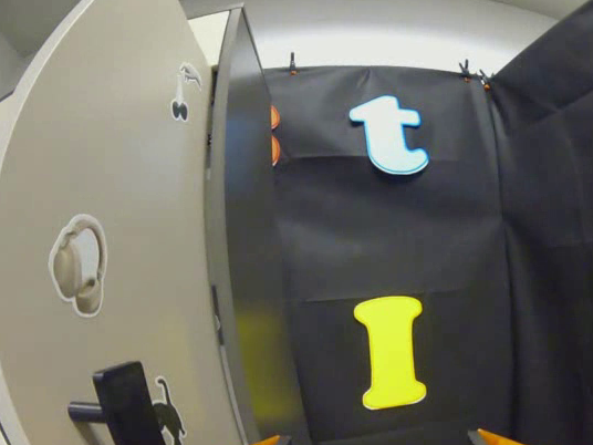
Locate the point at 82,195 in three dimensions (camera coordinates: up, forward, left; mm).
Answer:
(24, 181, 128)

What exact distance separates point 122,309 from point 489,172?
991 millimetres

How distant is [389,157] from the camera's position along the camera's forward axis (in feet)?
2.870

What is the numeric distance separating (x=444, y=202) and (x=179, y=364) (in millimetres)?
792

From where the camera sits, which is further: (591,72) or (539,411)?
(539,411)

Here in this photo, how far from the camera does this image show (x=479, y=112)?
0.976 metres

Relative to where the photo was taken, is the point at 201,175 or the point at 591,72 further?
the point at 591,72

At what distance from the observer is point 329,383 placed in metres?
0.684

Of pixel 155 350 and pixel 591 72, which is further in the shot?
pixel 591 72

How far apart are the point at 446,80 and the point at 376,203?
2.019 feet

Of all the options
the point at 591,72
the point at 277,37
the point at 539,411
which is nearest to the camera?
the point at 591,72

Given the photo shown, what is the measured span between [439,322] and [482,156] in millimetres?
568

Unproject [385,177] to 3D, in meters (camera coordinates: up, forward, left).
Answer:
(0.131, 0.859, -0.217)

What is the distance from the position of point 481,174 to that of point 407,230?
325mm

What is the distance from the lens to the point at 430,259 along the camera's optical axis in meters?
0.794

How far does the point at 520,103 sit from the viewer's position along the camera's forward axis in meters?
0.833

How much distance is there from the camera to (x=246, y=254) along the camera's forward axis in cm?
40.8

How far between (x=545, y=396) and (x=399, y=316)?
0.470 metres

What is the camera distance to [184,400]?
9.08 inches

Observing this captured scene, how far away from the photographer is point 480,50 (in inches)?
42.89

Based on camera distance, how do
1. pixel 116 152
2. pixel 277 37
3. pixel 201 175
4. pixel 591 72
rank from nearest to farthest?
pixel 116 152 < pixel 201 175 < pixel 591 72 < pixel 277 37

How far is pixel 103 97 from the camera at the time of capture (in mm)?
201

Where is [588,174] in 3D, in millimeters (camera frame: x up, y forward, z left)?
(154, 568, -611)
